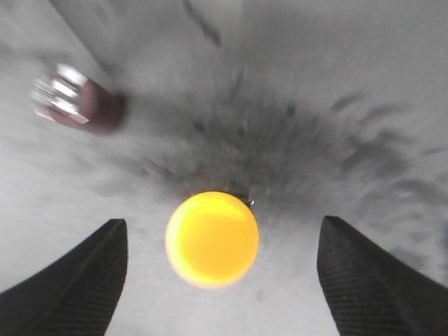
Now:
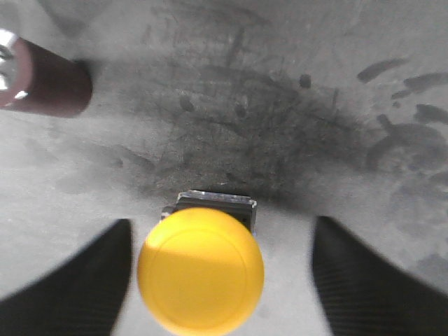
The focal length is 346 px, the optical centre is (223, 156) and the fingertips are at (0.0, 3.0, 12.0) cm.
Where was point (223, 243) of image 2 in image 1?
[231, 214]
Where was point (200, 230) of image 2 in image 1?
[214, 205]
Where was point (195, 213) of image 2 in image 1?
[210, 194]
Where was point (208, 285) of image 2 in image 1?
[220, 243]
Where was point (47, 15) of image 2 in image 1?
[95, 60]
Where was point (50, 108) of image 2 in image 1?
[92, 128]
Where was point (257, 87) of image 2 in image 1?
[254, 114]
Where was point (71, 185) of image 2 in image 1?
[105, 190]
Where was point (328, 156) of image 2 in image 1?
[310, 168]
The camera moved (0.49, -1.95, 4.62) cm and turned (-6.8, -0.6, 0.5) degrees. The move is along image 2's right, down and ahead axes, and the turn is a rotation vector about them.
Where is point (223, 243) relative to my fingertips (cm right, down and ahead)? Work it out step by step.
In image 1: (231, 214)
Lens distortion: small
Corrected for the turn = (231, 214) rotated by (6.8, 0.6, -0.5) degrees = (235, 172)
Disparity in y = 172 - 243 = -71 px
Pixels from centre = 172 - 156 = 16 px
Depth = (focal length · move down - pixels from centre · move ahead) / disparity = (346 · (-1.95) - 16 · 4.62) / (-71) = (-674.7 - 73.92) / (-71) = -748.62 / (-71) = 10.5 cm
Right of the camera = (x - centre x) · depth / focal length = (223 - 223) · 10.5 / 346 = 0.0 cm
Down from the camera = (y - centre y) · depth / focal length = (243 - 156) · 10.5 / 346 = 2.6 cm
From the fingertips = (right, down, depth) - fingertips = (0.0, 2.6, 10.5) - (0.0, 3.0, 12.0) = (0.0, -0.4, -1.5) cm
Between the fingers? yes
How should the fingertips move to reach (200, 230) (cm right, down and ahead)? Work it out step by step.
In image 1: (214, 205)
Lens distortion: small
Corrected for the turn = (214, 205) rotated by (6.8, 0.6, -0.5) degrees = (218, 164)
Disparity in y = 164 - 230 = -66 px
Pixels from centre = 164 - 156 = 8 px
Depth = (focal length · move down - pixels from centre · move ahead) / disparity = (346 · (-1.95) - 8 · 4.62) / (-66) = (-674.7 - 36.96) / (-66) = -711.66 / (-66) = 10.8 cm
Right of the camera = (x - centre x) · depth / focal length = (200 - 223) · 10.8 / 346 = -0.7 cm
Down from the camera = (y - centre y) · depth / focal length = (230 - 156) · 10.8 / 346 = 2.3 cm
From the fingertips = (right, down, depth) - fingertips = (-0.7, 2.3, 10.8) - (0.0, 3.0, 12.0) = (-0.7, -0.7, -1.2) cm
Between the fingers? maybe
